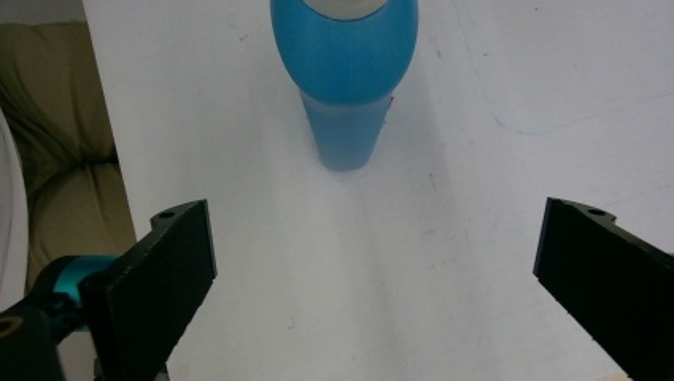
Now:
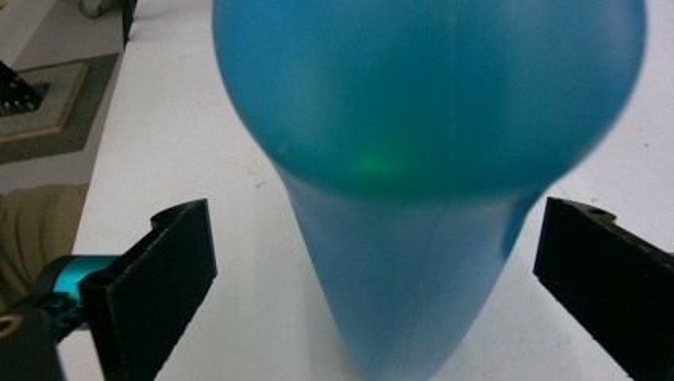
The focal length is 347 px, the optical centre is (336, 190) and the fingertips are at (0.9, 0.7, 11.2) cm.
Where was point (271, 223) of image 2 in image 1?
[256, 71]
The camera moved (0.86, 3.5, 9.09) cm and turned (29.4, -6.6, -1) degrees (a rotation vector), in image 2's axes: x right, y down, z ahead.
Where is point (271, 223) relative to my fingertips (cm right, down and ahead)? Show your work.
Match in image 1: (256, 71)
Lens distortion: small
Corrected for the turn = (256, 71) rotated by (-29.4, 6.6, 1) degrees = (301, 254)
Shift in y = 254 - 223 = 31 px
Pixels from centre = 254 - 190 = 64 px
Depth = (focal length * move down - pixels from centre * move ahead) / shift = (347 * 3.5 - 64 * 9.09) / 31 = (1214.5 - 581.76) / 31 = 632.74 / 31 = 20.4 cm
Right of the camera = (x - centre x) * depth / focal length = (271 - 336) * 20.4 / 347 = -3.8 cm
Down from the camera = (y - centre y) * depth / focal length = (223 - 190) * 20.4 / 347 = 1.9 cm
From the fingertips = (right, down, depth) - fingertips = (-3.8, 1.9, 20.4) - (0.9, 0.7, 11.2) = (-4.7, 1.2, 9.2) cm
Between the fingers? no
